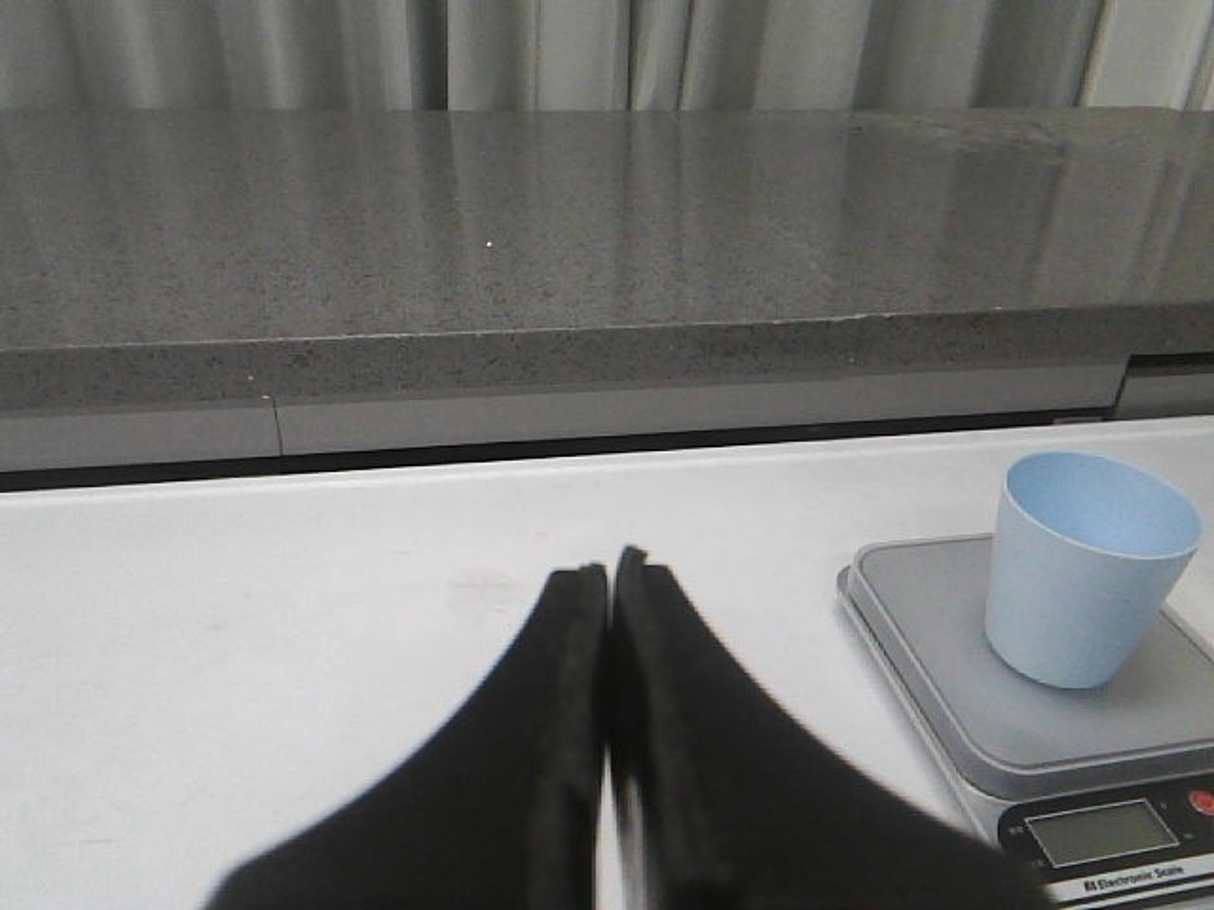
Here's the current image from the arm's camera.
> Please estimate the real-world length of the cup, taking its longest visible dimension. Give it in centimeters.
10.0 cm
